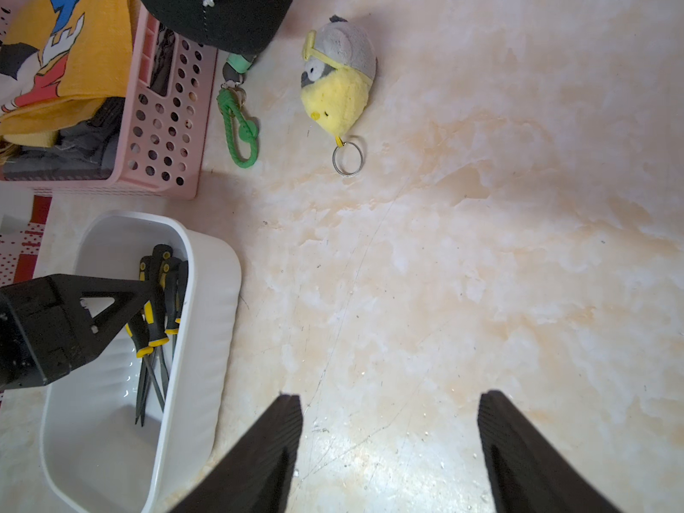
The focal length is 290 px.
Should the hand be moved left or right to match up with the box at <203, 319>?

The answer is left.

How far should I advance the hand so its fingertips are level with the box at <203, 319>?

13 centimeters forward.

